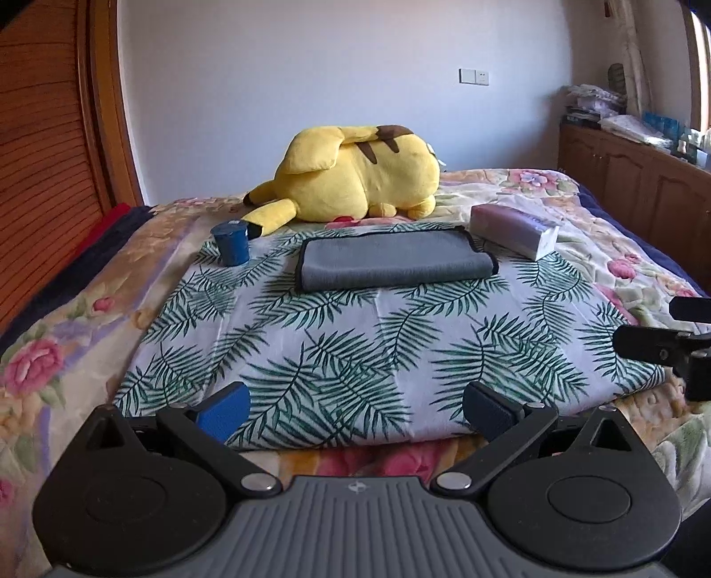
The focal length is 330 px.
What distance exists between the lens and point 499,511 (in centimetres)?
4.9

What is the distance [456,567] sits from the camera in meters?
0.038

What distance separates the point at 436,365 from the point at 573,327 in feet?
0.656

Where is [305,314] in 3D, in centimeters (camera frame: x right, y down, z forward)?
(-6.6, 0.7, 40.6)

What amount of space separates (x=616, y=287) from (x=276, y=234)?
0.681 meters

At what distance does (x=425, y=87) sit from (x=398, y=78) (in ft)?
0.471

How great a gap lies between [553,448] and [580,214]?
0.937 metres

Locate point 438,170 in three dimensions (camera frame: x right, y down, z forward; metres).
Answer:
(0.183, -0.318, 0.707)

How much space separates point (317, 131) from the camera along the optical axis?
25.69 inches

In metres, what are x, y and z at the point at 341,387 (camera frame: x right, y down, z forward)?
(-0.016, 0.075, 0.309)

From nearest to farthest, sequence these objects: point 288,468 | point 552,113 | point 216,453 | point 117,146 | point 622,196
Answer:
point 216,453, point 288,468, point 622,196, point 117,146, point 552,113

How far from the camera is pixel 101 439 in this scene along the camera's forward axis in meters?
0.071

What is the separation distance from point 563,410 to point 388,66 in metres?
1.684

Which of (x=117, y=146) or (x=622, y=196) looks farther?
(x=117, y=146)

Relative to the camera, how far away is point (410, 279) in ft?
1.483

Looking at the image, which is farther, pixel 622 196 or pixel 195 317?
pixel 622 196

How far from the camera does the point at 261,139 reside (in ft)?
4.961

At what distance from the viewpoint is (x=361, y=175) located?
691mm

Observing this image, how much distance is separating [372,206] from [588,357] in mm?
555

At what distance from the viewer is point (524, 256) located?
0.520 m

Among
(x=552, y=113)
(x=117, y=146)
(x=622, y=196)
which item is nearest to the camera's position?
(x=622, y=196)

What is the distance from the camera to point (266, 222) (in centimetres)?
63.7

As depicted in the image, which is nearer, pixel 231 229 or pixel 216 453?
pixel 216 453
